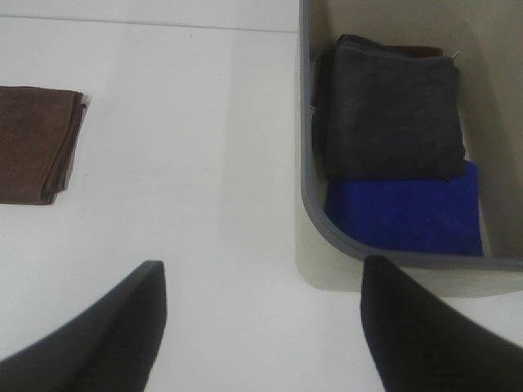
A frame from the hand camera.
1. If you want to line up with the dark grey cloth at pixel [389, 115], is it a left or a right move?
Right
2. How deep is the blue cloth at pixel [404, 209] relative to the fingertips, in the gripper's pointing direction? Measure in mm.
304mm
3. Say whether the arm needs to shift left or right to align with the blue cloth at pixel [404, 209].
Right
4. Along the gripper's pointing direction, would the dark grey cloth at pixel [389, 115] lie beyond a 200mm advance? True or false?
True
